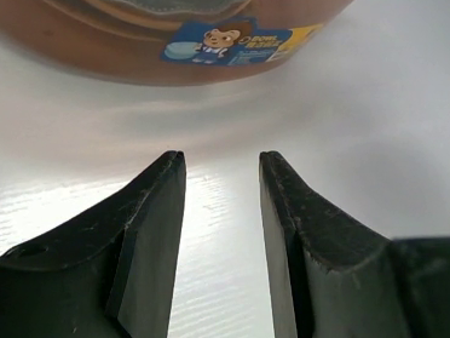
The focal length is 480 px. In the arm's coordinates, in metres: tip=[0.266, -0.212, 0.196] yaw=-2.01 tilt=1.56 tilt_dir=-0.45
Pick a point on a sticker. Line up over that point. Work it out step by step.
Sticker: pixel (232, 43)
Going straight down, the gripper lands at: (94, 310)
Gap right in the picture ≈ 0.055 m
Gap up in the picture ≈ 0.178 m
Picture right, in the arm's axes = (cos(yaw), sin(yaw)) = (cos(-2.01), sin(-2.01)) = (-0.425, -0.905)
Picture up, in the arm's axes = (-sin(yaw), cos(yaw)) = (0.905, -0.425)
Move = gap right × picture right + gap up × picture up = 0.055 × (-0.425, -0.905) + 0.178 × (0.905, -0.425) = (0.138, -0.125) m
Goal = tip + move = (0.266, -0.212) + (0.138, -0.125) = (0.404, -0.337) m
Distance to move = √(0.138² + (-0.125)²) = 0.186 m
Lined up before the move (within 0.02 m)? 0.186 ≥ 0.02, so no
